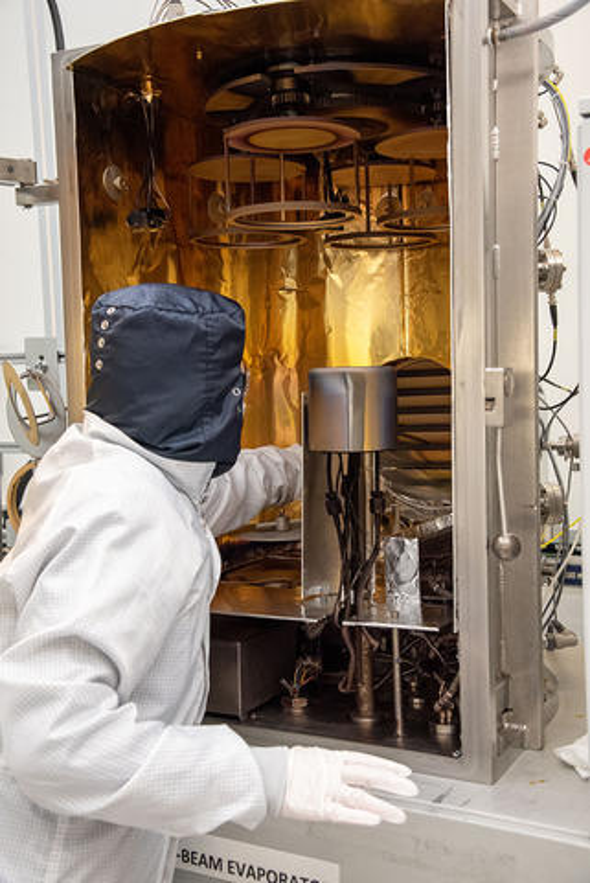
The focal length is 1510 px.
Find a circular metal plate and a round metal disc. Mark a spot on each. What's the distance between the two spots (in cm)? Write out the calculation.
Circular metal plate: at (309, 72), depth ~ 280.6 cm
Round metal disc: at (291, 135), depth ~ 279.1 cm
Offset in the image plane ~ 12.4 cm
Depth offset = 280.6 - 279.1 = 1.5 cm
Distance = sqrt(offset in the image plane**2 + depth offset**2) = sqrt(12.4**2 + 1.5**2) = 12.5 cm
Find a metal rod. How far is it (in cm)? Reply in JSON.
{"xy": [397, 685], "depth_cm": 267.9}
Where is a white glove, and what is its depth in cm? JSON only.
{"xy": [342, 788], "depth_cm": 216.7}
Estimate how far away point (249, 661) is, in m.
2.821
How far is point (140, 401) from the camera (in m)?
2.324
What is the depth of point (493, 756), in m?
2.511
